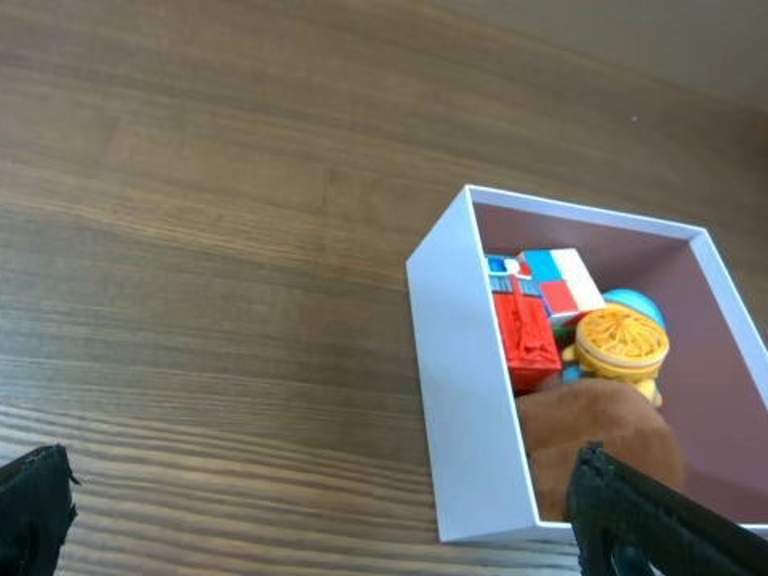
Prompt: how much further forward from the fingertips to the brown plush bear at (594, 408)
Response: 154 millimetres more.

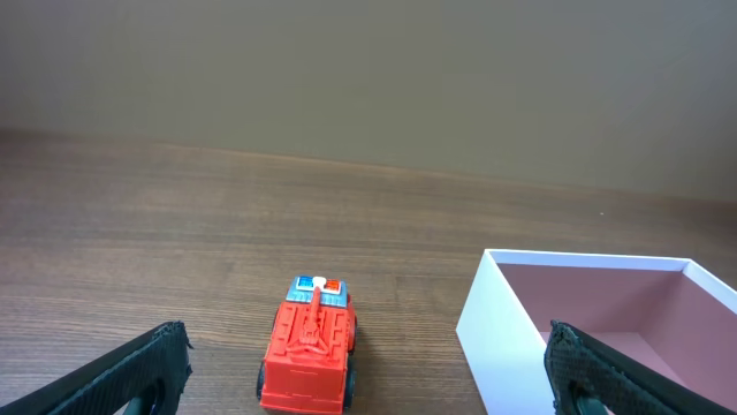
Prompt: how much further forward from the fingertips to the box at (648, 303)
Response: 188 millimetres more.

